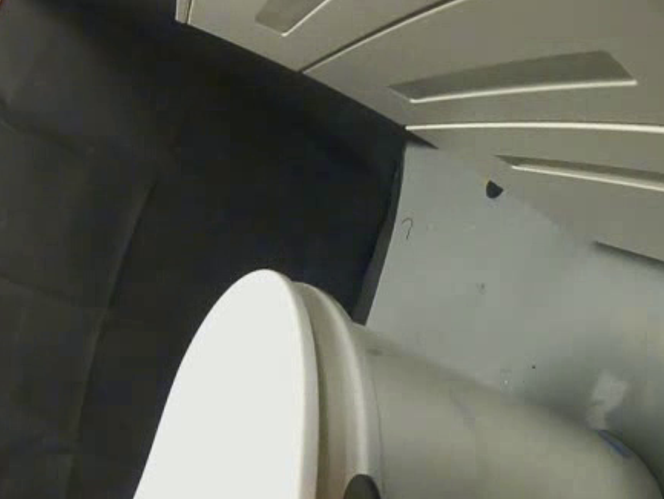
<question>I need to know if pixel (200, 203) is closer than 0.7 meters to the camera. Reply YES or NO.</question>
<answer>NO</answer>
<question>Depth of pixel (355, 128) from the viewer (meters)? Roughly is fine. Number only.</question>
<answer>1.16</answer>
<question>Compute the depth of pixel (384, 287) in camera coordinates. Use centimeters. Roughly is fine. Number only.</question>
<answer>99</answer>
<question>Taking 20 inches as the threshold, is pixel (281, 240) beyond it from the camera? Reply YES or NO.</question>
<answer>YES</answer>
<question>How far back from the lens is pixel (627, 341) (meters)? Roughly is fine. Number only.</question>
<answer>0.49</answer>
